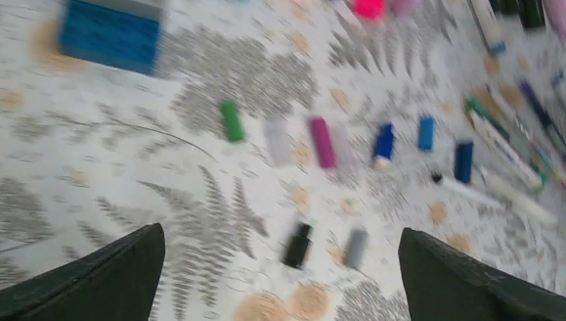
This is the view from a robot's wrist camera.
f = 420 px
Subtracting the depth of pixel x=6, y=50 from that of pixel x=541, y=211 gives 12.3 cm.
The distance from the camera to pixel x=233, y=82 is 33.1 cm.
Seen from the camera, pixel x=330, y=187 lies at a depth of 33.9 cm.
